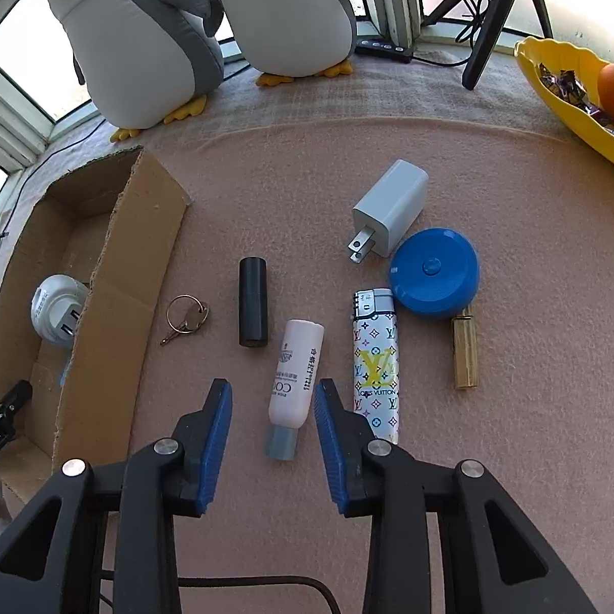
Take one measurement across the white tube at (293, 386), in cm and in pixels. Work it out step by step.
True span ≈ 7.2 cm
Endpoints: (278, 459), (307, 320)
Span in pixels = √((307 − 278)² + (459 − 320)²) = 142 px
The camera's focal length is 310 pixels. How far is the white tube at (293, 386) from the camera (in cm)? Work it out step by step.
Distance = focal length × true span ÷ span in pixels = 310 × 7.2 ÷ 142 = 15.7 cm
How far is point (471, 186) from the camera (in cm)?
16.9
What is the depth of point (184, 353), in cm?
19.6
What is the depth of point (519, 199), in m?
0.154
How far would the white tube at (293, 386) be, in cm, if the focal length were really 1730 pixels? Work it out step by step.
Distance = focal length × true span ÷ span in pixels = 1730 × 7.2 ÷ 142 = 87.7 cm
